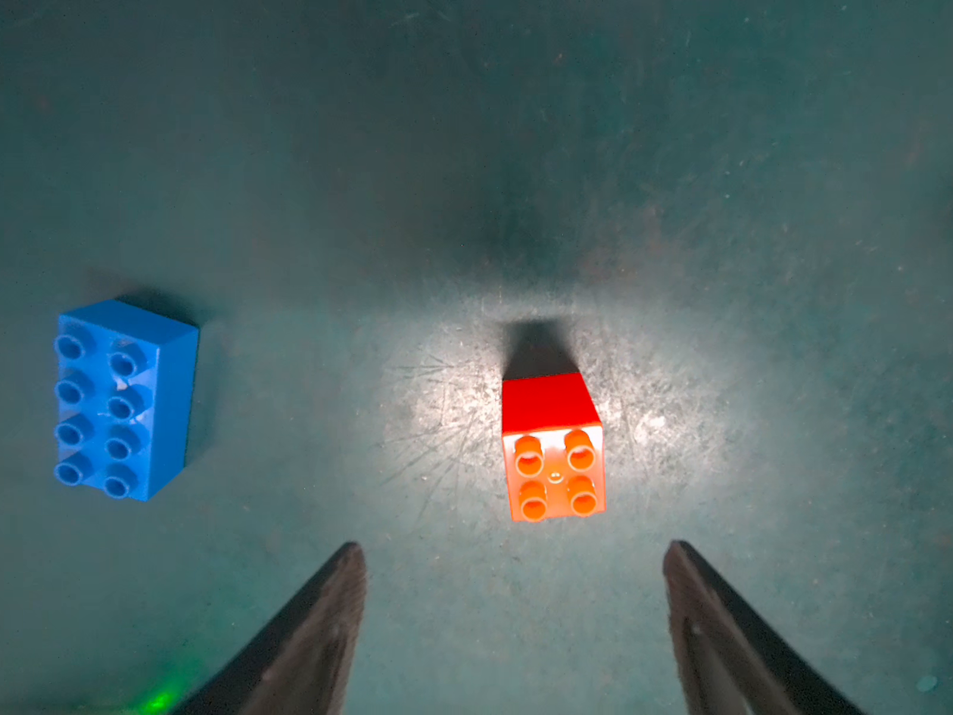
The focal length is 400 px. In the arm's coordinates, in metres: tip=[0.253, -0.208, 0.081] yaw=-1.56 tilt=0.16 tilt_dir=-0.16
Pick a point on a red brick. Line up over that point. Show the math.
Red brick: pixel (551, 455)
Spot straight below the gripper: (512, 484)
Offset right in the image ≈ 0.012 m
Offset up in the image ≈ 0.010 m
Image right, in the arm's axes = (cos(yaw), sin(yaw)) = (cos(-1.56), sin(-1.56)) = (0.011, -1.000)
Image up, in the arm's axes = (-sin(yaw), cos(yaw)) = (1.000, 0.011)
Move = offset right · image right + offset up · image up = 0.012 · (0.011, -1.000) + 0.010 · (1.000, 0.011) = (0.010, -0.012) m
Goal = tip + move = (0.253, -0.208) + (0.010, -0.012) = (0.263, -0.220) m
Length of the move = √(0.010² + (-0.012)²) = 0.016 m
Lined up already (within 0.02 m)? 0.016 < 0.02, so yes
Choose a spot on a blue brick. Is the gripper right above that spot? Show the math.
Blue brick: pixel (122, 402)
Spot straight below the gripper: (512, 484)
Offset right in the image ≈ -0.137 m
Offset up in the image ≈ 0.018 m
Image right, in the arm's axes = (cos(yaw), sin(yaw)) = (cos(-1.56), sin(-1.56)) = (0.011, -1.000)
Image up, in the arm's axes = (-sin(yaw), cos(yaw)) = (1.000, 0.011)
Move = offset right · image right + offset up · image up = -0.137 · (0.011, -1.000) + 0.018 · (1.000, 0.011) = (0.016, 0.137) m
Goal = tip + move = (0.253, -0.208) + (0.016, 0.137) = (0.269, -0.071) m
Length of the move = √(0.016² + 0.137²) = 0.138 m
Lined up (within 0.02 m)? 0.138 ≥ 0.02, so no
